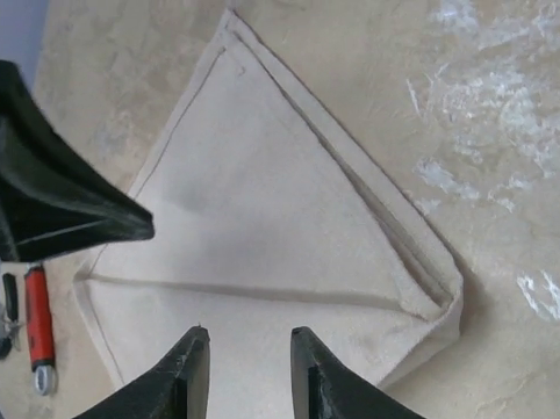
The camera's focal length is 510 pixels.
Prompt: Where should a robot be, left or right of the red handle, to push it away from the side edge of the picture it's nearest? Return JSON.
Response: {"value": "left"}

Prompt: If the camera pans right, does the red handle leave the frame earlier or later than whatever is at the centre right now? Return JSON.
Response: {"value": "earlier"}

